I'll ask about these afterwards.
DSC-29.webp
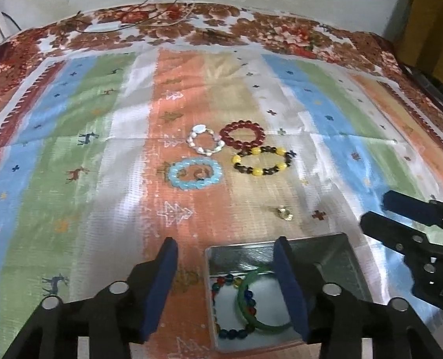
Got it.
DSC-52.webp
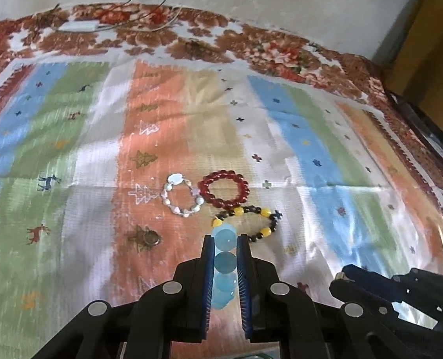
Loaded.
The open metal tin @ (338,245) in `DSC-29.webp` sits 214 millimeters from the camera.
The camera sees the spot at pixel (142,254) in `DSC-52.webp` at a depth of 261 millimeters.
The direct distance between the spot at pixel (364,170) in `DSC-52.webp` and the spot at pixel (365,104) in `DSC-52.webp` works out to 516 millimeters.
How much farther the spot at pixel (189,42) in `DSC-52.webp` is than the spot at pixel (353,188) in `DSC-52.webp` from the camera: 233 millimeters.
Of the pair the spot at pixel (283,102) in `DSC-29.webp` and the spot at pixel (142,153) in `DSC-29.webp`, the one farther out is the spot at pixel (283,102) in `DSC-29.webp`.
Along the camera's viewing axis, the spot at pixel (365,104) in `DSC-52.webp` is 861 millimeters out.
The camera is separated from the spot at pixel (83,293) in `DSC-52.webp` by 206 millimeters.
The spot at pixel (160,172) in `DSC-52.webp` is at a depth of 349 millimeters.
